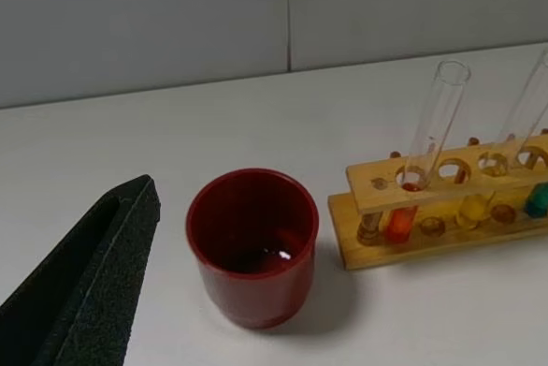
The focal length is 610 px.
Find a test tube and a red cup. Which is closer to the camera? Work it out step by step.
Test tube: pixel (546, 79), depth ≈ 33.7 cm
Red cup: pixel (251, 214), depth ≈ 42.4 cm
Depths: 33.7 < 42.4
Closer to the camera: test tube
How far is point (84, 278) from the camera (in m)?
0.091
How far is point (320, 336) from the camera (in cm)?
43.3
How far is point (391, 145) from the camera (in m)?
0.534
